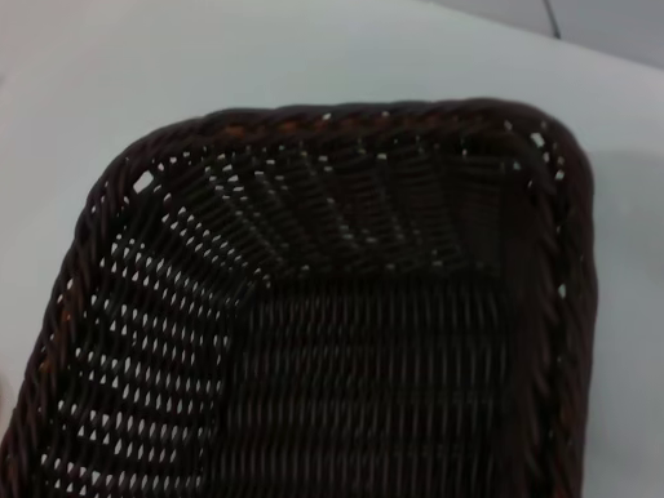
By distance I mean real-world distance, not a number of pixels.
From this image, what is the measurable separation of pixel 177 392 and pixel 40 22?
0.342 meters

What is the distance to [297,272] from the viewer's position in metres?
0.381

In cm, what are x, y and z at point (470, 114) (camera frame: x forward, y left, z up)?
(26.4, -4.7, 4.6)

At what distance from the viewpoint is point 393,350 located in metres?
0.348

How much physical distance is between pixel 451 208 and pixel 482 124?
5.1 centimetres

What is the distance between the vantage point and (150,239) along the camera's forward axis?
1.109ft

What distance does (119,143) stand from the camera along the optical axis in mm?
483

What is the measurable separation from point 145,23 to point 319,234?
25.4 cm

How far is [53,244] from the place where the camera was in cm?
47.2

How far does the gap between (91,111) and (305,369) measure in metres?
0.248

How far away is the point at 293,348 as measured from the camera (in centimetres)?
37.0

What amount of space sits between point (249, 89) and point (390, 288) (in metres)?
0.162

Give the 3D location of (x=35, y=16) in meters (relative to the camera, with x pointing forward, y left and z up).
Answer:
(0.581, 0.214, 0.168)

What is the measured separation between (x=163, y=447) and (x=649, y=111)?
0.260 m

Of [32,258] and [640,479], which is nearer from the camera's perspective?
[640,479]

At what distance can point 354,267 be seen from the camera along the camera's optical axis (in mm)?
367

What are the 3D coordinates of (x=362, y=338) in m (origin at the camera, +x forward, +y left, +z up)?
(0.356, -0.014, -0.041)

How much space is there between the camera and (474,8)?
1.287 feet

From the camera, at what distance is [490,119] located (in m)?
0.262

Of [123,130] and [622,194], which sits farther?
[123,130]
